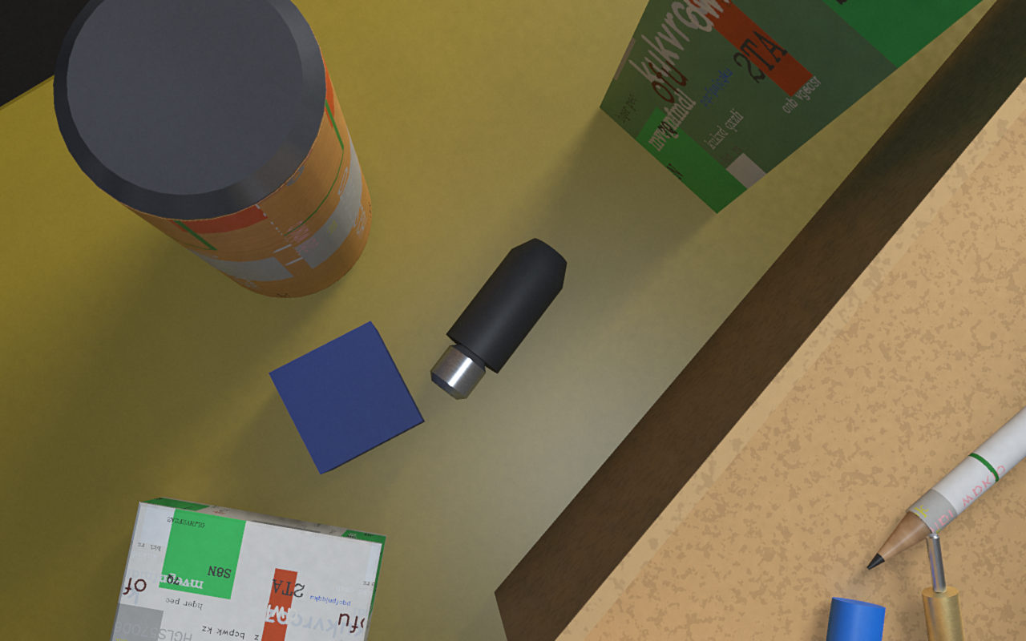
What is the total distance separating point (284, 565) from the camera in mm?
302

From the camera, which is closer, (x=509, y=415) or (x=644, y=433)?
(x=644, y=433)

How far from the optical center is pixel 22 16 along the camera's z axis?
705 mm

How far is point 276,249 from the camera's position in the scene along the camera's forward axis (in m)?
0.254

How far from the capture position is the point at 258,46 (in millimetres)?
208

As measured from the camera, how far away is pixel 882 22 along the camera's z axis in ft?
0.651

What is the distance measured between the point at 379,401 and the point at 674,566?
0.107 m

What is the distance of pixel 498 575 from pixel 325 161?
15.8 centimetres

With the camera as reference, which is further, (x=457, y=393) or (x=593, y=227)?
(x=593, y=227)

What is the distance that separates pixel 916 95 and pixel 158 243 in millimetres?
251

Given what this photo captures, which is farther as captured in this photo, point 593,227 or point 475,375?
point 593,227

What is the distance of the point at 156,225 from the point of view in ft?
0.739

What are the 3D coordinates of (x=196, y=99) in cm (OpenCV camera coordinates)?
(-6.1, -4.3, 20.6)

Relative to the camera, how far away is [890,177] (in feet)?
0.924

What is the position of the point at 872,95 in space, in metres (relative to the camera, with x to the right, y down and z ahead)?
(0.120, -0.075, 0.355)

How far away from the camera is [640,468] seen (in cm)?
27.5

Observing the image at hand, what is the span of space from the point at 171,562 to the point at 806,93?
21.0 cm
